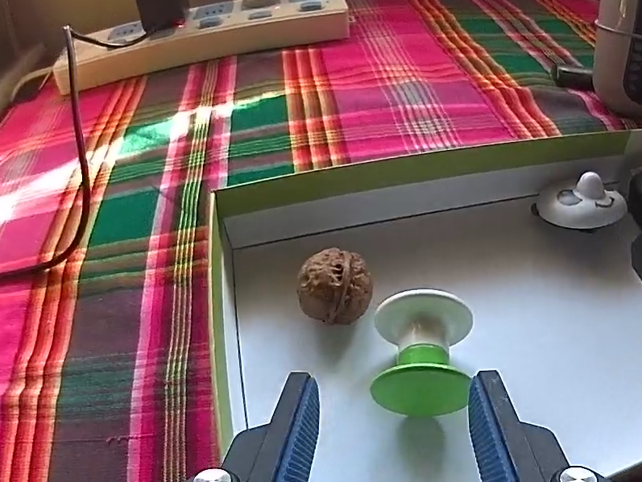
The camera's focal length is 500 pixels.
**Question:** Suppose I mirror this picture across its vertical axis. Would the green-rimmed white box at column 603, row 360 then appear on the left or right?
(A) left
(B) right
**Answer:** (A)

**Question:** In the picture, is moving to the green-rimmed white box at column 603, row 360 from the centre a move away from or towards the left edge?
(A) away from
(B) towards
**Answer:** (A)

